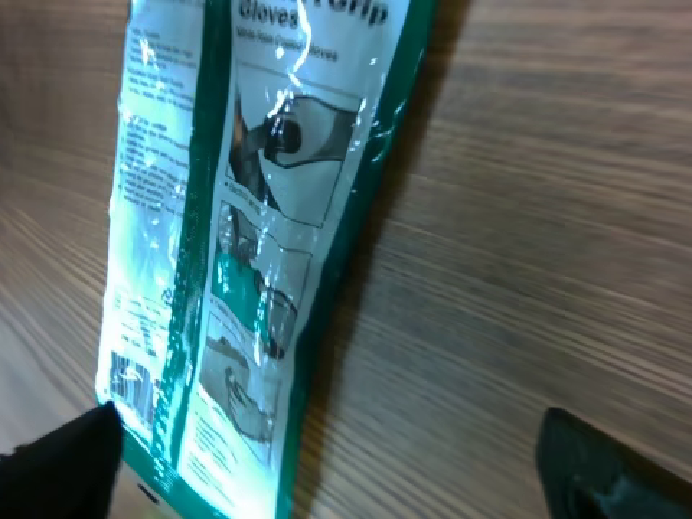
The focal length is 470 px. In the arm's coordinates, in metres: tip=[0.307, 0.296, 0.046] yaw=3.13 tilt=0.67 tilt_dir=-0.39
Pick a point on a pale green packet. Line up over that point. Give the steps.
Pale green packet: at (310, 62)
Where the gripper would land: (444, 344)
Offset right in the image ~ -0.036 m
Offset up in the image ~ 0.081 m
Image right, in the arm's axes = (cos(yaw), sin(yaw)) = (cos(3.13), sin(3.13)) = (-1.000, 0.012)
Image up, in the arm's axes = (-sin(yaw), cos(yaw)) = (-0.012, -1.000)
Move = offset right * image right + offset up * image up = -0.036 * (-1.000, 0.012) + 0.081 * (-0.012, -1.000) = (0.035, -0.081) m
Target = tip + move = (0.307, 0.296) + (0.035, -0.081) = (0.342, 0.215) m
Length of the move = sqrt(0.035**2 + (-0.081)**2) = 0.088 m
Lined up to begin with (within 0.02 m)? 0.088 >= 0.02, so no
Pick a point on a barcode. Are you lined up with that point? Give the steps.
Barcode: at (134, 388)
Where the gripper would land: (444, 344)
Offset right in the image ~ -0.154 m
Offset up in the image ~ -0.057 m
Image right, in the arm's axes = (cos(yaw), sin(yaw)) = (cos(3.13), sin(3.13)) = (-1.000, 0.012)
Image up, in the arm's axes = (-sin(yaw), cos(yaw)) = (-0.012, -1.000)
Move = offset right * image right + offset up * image up = -0.154 * (-1.000, 0.012) + (-0.057) * (-0.012, -1.000) = (0.155, 0.055) m
Target = tip + move = (0.307, 0.296) + (0.155, 0.055) = (0.462, 0.351) m
Length of the move = sqrt(0.155**2 + 0.055**2) = 0.164 m
Lined up (within 0.02 m)? 0.164 >= 0.02, so no
